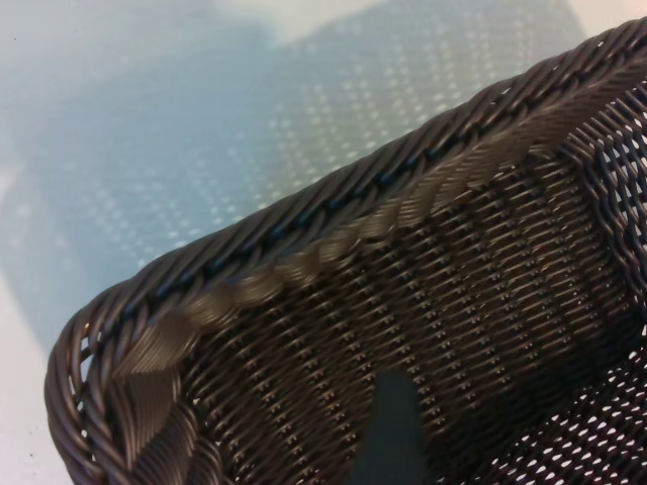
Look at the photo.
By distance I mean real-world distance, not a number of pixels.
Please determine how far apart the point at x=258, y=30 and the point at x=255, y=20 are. Around 0.3 cm.
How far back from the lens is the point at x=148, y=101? 14.5 cm from the camera.
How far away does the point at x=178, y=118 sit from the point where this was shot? The point at x=178, y=118 sits about 14.7 cm away.
